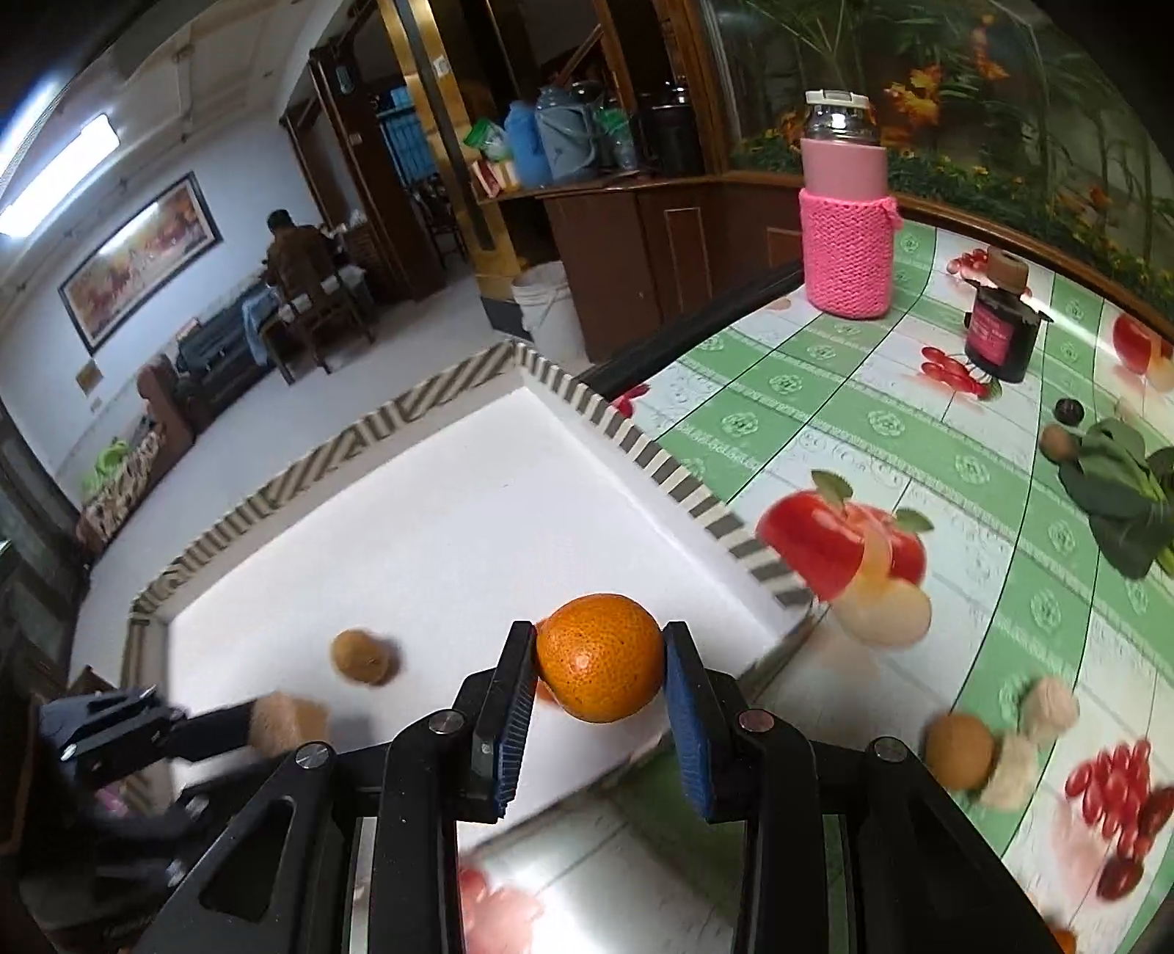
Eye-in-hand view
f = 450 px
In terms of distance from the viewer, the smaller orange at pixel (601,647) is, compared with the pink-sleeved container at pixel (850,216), closer.
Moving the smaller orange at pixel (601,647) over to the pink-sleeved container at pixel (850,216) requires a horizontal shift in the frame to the right.
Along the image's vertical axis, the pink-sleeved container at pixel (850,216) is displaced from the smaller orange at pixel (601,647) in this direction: up.
